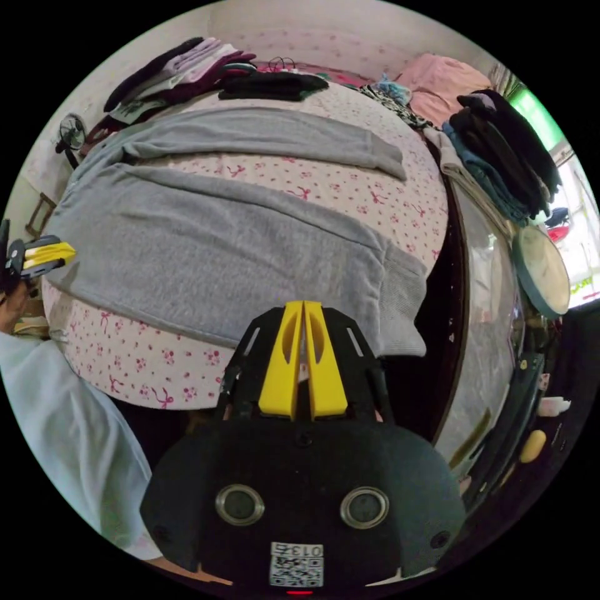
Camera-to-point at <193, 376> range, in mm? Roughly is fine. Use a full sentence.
Relative to the camera, the point at <193, 376> sits at a depth of 170 mm.
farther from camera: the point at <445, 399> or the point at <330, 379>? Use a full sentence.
Between the point at <445, 399> and the point at <330, 379>, the object deeper in the scene is the point at <445, 399>.
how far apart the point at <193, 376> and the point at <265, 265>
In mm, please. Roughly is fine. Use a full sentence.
The segment joining the point at <193, 376> and the point at <265, 265> has a length of 156 mm.
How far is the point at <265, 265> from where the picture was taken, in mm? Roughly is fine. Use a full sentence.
From the viewpoint of this photo, the point at <265, 265> is 198 mm away.
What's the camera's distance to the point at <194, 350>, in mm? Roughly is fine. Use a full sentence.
The point at <194, 350> appears at a camera distance of 175 mm.
